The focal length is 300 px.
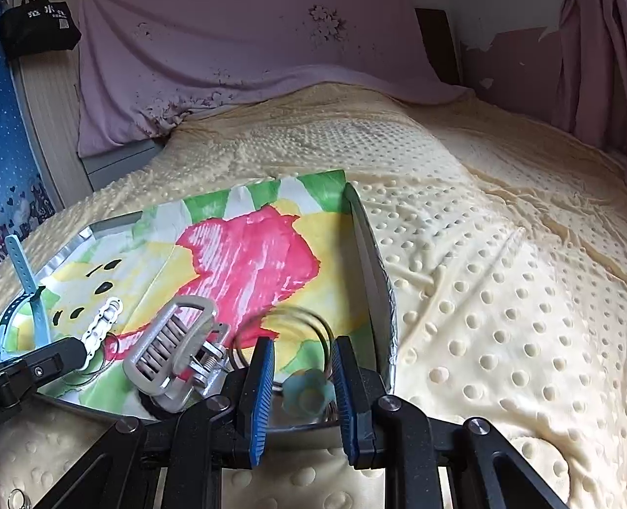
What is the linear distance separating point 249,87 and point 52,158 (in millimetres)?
910

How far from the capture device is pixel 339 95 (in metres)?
0.92

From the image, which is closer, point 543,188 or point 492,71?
point 543,188

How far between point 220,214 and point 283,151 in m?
0.29

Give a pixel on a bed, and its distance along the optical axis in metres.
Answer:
(518, 281), 0.179 metres

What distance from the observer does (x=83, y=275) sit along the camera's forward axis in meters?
0.27

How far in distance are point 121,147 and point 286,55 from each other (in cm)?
84.7

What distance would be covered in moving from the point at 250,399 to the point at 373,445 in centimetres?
3.6

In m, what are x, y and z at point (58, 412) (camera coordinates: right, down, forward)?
(-0.164, 0.101, 0.122)

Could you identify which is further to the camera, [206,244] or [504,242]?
[206,244]

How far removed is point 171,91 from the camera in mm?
1067

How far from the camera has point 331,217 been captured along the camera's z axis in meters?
0.28

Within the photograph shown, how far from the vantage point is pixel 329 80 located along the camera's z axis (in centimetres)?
96.0

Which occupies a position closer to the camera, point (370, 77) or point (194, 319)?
point (194, 319)

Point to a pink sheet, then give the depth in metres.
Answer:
[247,50], 1.149 metres

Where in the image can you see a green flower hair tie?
(306, 386)

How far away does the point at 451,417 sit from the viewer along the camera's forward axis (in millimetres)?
116

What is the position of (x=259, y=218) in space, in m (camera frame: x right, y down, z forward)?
(-0.054, -0.036, 0.296)

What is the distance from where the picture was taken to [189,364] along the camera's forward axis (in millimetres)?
124

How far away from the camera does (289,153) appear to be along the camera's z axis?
1.774 feet
